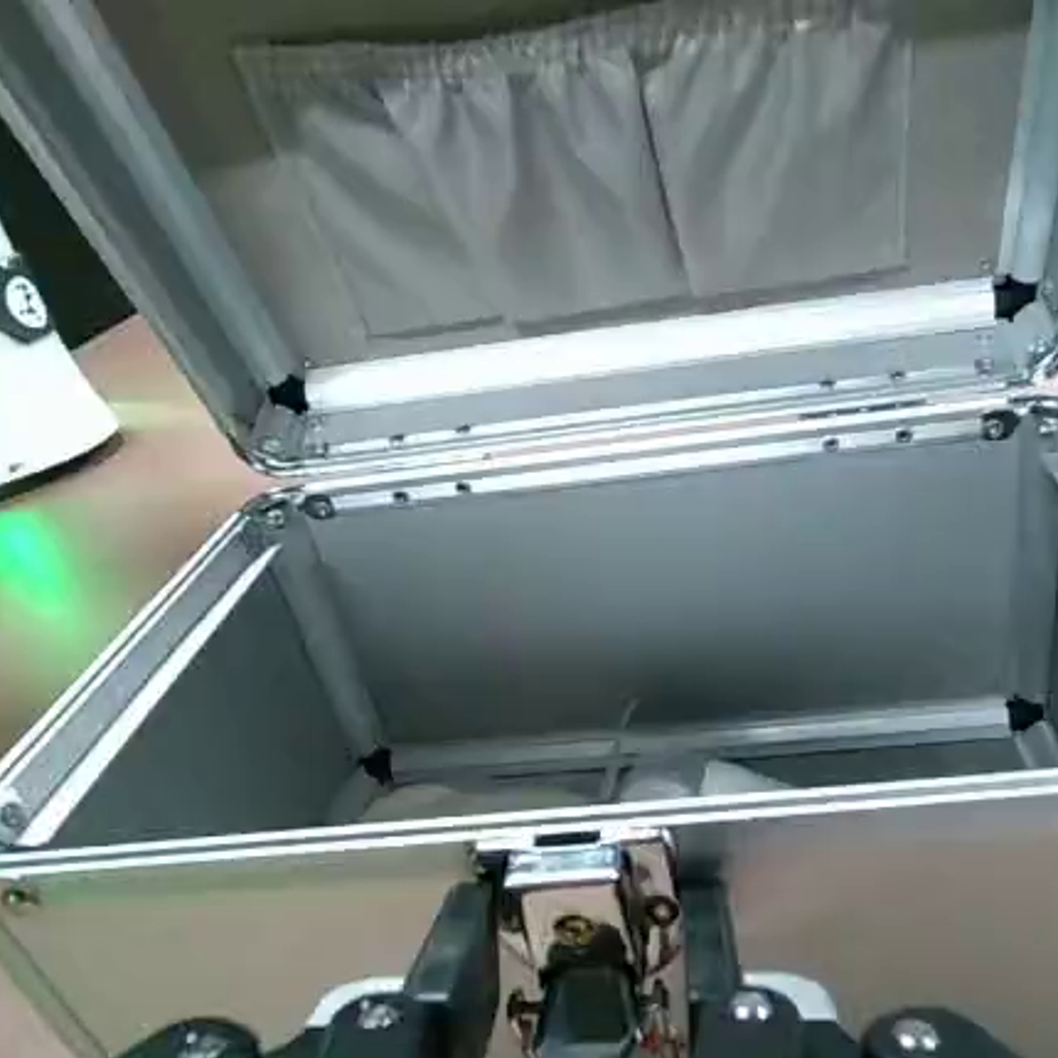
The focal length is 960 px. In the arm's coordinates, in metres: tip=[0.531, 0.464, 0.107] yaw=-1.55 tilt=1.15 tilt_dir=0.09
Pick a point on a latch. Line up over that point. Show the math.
Latch: at (594, 928)
Where the gripper would land: (590, 928)
Gap right in the image ≈ 0.003 m
Gap up in the image ≈ -0.008 m
Image right, in the arm's axes = (cos(yaw), sin(yaw)) = (cos(-1.55), sin(-1.55)) = (0.021, -1.000)
Image up, in the arm's axes = (-sin(yaw), cos(yaw)) = (1.000, 0.021)
Move = gap right * image right + gap up * image up = 0.003 * (0.021, -1.000) + (-0.008) * (1.000, 0.021) = (-0.008, -0.003) m
Goal = tip + move = (0.531, 0.464) + (-0.008, -0.003) = (0.523, 0.461) m
Length of the move = sqrt((-0.008)^2 + (-0.003)^2) = 0.009 m
Lined up already (within 0.02 m)? 0.009 < 0.02, so yes
